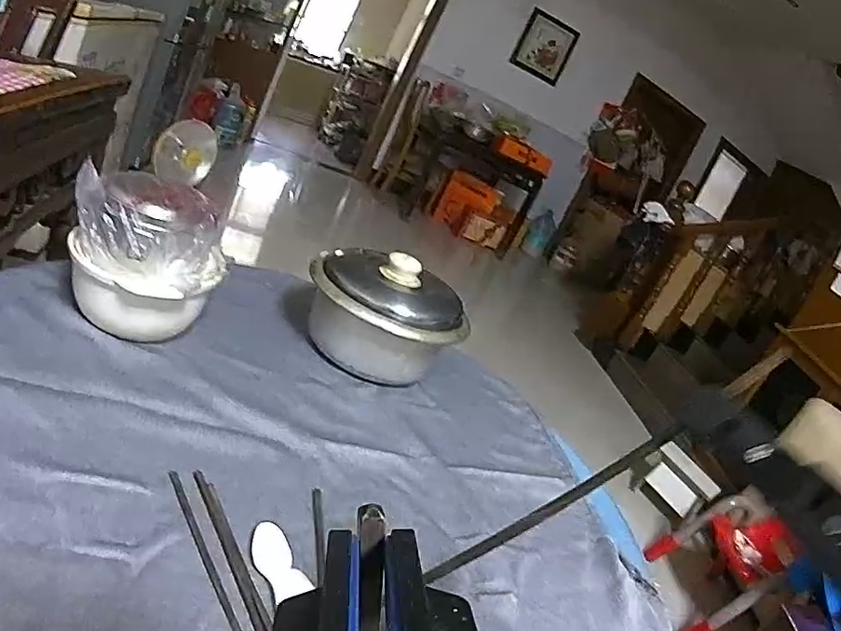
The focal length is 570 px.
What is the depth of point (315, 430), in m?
0.592
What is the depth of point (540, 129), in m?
4.432
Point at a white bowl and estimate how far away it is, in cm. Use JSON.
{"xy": [121, 312], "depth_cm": 55.0}
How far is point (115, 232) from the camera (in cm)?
51.4
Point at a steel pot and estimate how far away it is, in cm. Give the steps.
Position in the image: (380, 317)
Edges: (309, 314), (467, 320)
Size in pixels = √((467 - 309)² + (320 - 314)²) = 158 px
Real size ≈ 19.8 cm
Depth = focal length · real size / size in pixels = 570 · 19.8 / 158 = 71.4 cm
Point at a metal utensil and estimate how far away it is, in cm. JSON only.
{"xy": [183, 501], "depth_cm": 44.2}
